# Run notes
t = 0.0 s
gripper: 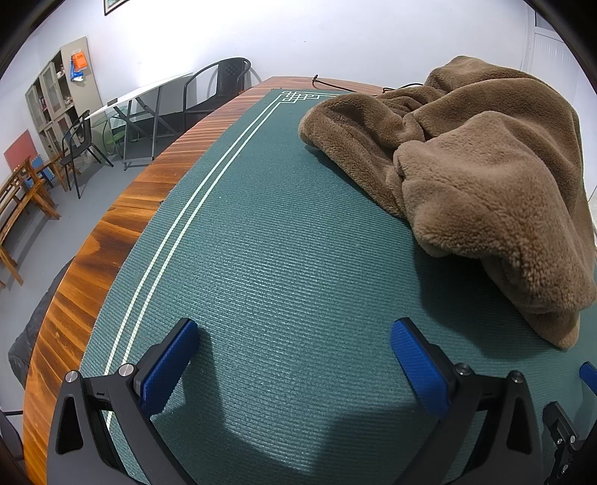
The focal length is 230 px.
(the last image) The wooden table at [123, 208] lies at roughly 19 cm from the camera.
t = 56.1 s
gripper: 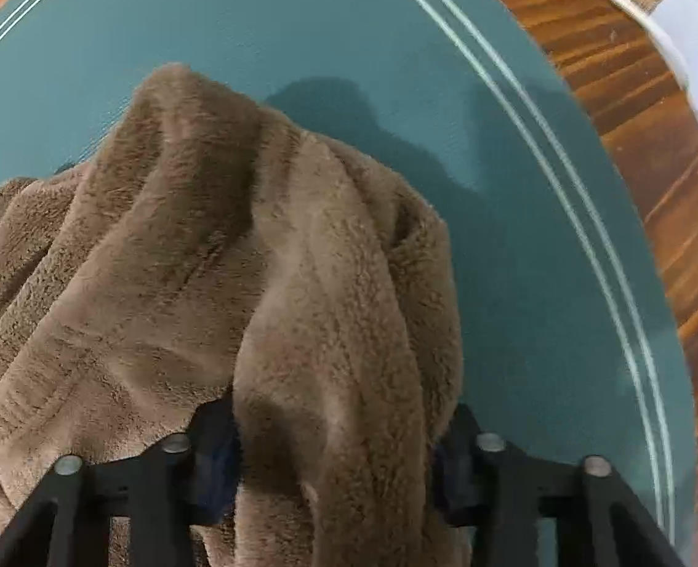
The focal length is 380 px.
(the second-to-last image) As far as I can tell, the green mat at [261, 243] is 15 cm from the camera.
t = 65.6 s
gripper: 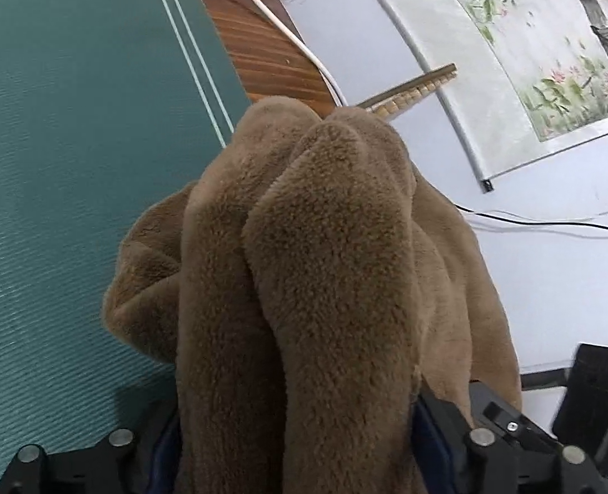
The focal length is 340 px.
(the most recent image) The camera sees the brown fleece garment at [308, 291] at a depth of 8 cm.
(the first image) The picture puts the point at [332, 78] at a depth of 139 cm.
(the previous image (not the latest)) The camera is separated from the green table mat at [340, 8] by 13 cm.
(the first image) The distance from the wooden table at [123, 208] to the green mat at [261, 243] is 17 cm.
